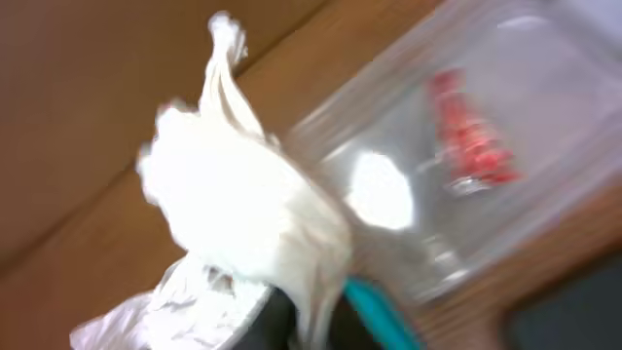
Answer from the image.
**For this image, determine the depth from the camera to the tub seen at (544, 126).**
roughly 33.1 cm

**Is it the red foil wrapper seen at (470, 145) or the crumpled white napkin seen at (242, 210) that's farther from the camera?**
the red foil wrapper

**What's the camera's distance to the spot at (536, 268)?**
roughly 31.6 cm

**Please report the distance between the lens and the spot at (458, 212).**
roughly 33.8 cm

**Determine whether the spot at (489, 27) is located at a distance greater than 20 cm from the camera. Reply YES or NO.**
YES

